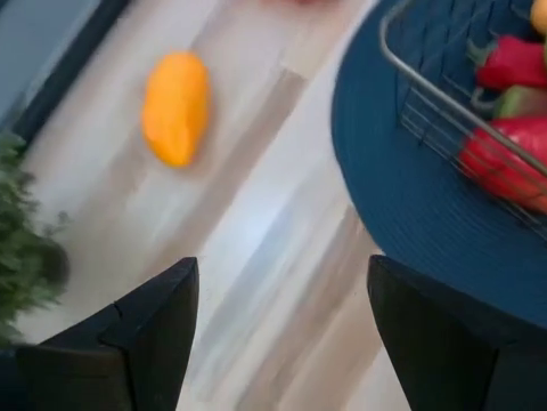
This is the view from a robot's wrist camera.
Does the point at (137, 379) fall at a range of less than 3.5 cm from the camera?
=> no
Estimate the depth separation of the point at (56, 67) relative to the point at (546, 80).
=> about 8.9 cm
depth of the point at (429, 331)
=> about 7.7 cm
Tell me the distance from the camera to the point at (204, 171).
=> about 35.7 cm
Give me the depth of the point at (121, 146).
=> about 37.2 cm
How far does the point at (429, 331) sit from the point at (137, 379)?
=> about 5.8 cm
